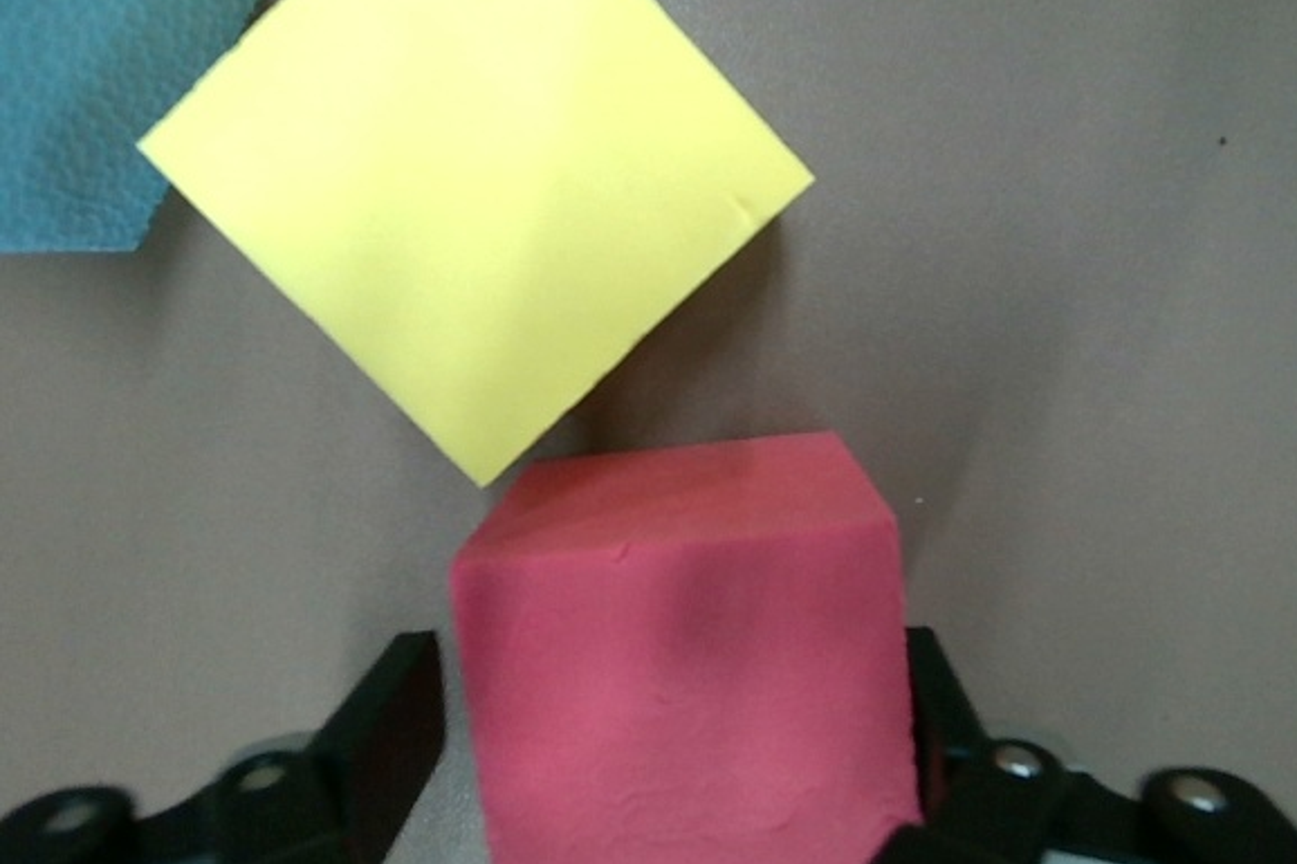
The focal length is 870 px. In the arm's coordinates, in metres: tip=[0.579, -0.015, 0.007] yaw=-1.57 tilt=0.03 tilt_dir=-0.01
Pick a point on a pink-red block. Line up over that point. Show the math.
Pink-red block: pixel (681, 616)
Spot straight below the gripper: (666, 654)
Gap right in the picture ≈ 0.005 m
Gap up in the picture ≈ 0.026 m
Picture right, in the arm's axes = (cos(yaw), sin(yaw)) = (cos(-1.57), sin(-1.57)) = (0.001, -1.000)
Picture up, in the arm's axes = (-sin(yaw), cos(yaw)) = (1.000, 0.001)
Move = gap right × picture right + gap up × picture up = 0.005 × (0.001, -1.000) + 0.026 × (1.000, 0.001) = (0.026, -0.005) m
New position = tip + move = (0.579, -0.015) + (0.026, -0.005) = (0.605, -0.020) m
Length of the move = √(0.026² + (-0.005)²) = 0.026 m
Lined up before moving (within 0.02 m)? 0.026 ≥ 0.02, so no
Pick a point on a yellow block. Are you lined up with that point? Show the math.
Yellow block: pixel (465, 144)
Spot straight below the gripper: (666, 654)
Gap right in the picture ≈ -0.021 m
Gap up in the picture ≈ 0.089 m
Picture right, in the arm's axes = (cos(yaw), sin(yaw)) = (cos(-1.57), sin(-1.57)) = (0.001, -1.000)
Picture up, in the arm's axes = (-sin(yaw), cos(yaw)) = (1.000, 0.001)
Move = gap right × picture right + gap up × picture up = -0.021 × (0.001, -1.000) + 0.089 × (1.000, 0.001) = (0.089, 0.021) m
New position = tip + move = (0.579, -0.015) + (0.089, 0.021) = (0.668, 0.006) m
Length of the move = √(0.089² + 0.021²) = 0.091 m
Lined up (within 0.02 m)? 0.091 ≥ 0.02, so no
